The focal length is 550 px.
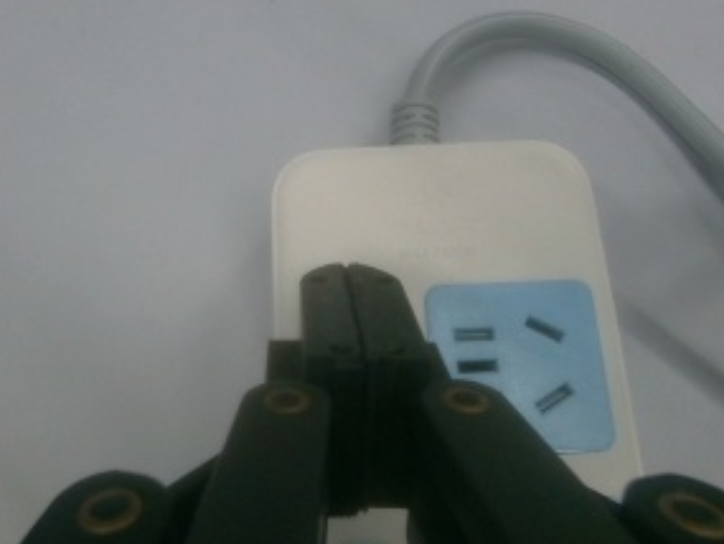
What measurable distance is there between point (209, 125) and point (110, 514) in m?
0.125

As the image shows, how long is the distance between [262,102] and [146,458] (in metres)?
0.103

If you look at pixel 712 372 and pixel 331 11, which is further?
pixel 331 11

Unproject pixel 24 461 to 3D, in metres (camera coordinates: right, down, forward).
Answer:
(-0.084, 0.047, 0.128)

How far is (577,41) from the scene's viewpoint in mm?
165

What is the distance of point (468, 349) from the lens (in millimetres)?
114

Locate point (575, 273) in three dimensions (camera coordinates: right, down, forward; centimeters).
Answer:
(4.3, 0.0, 12.0)

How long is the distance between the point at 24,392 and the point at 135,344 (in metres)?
0.031

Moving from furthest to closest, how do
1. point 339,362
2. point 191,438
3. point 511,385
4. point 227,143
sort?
point 227,143, point 191,438, point 511,385, point 339,362

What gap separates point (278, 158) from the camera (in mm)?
155

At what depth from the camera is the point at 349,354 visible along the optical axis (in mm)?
77

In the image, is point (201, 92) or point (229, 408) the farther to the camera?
point (201, 92)

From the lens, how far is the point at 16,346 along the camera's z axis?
0.135m

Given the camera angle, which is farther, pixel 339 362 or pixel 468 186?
pixel 468 186

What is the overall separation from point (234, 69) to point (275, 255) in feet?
0.243

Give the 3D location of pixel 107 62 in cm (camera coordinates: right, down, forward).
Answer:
(-7.7, -6.4, 16.0)

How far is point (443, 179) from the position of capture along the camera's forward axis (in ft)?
0.407

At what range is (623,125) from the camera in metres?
0.165

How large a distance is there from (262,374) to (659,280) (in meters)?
0.106

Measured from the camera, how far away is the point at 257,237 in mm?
148

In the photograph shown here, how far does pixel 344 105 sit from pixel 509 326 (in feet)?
0.271

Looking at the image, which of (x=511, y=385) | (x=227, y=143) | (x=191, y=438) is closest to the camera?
(x=511, y=385)

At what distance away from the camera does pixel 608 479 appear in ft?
0.357
